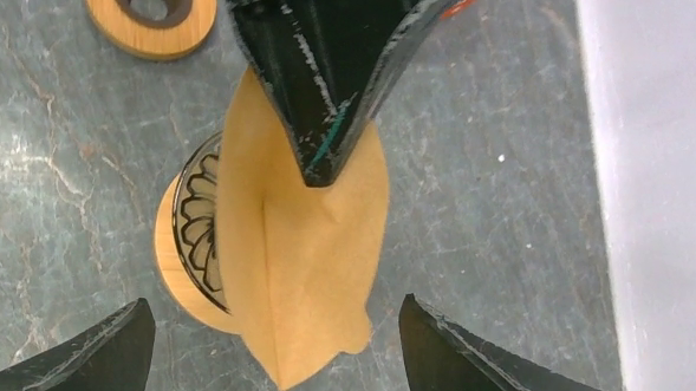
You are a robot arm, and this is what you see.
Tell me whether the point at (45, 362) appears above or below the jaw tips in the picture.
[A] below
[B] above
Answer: A
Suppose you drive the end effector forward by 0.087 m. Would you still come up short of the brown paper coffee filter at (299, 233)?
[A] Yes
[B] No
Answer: B
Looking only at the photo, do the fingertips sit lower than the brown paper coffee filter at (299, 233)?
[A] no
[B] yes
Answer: B
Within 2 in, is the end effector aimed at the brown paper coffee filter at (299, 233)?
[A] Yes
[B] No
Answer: A
